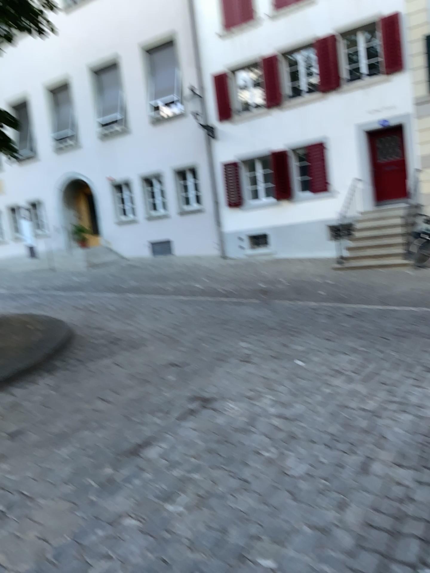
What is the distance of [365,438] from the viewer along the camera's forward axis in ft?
9.40

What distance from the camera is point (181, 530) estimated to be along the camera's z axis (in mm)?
2086

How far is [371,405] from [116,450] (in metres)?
1.78

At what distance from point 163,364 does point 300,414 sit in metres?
1.77

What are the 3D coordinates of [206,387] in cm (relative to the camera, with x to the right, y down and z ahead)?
(-7, 89, 397)

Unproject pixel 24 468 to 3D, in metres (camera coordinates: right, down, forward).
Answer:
(-1.09, 1.08, 2.76)

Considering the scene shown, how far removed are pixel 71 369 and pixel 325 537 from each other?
3282mm

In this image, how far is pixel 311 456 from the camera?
268 centimetres

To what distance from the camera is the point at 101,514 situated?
87.9 inches

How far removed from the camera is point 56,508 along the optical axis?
7.61 feet

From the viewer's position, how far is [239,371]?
4.36m

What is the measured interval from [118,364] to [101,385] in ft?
1.97

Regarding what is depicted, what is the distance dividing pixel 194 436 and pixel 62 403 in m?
1.30

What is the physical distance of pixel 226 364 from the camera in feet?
15.1

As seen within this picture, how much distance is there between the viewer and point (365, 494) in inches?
89.4

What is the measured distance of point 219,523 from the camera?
2.12m

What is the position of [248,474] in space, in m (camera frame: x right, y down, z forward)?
(0.18, 1.02, 2.52)
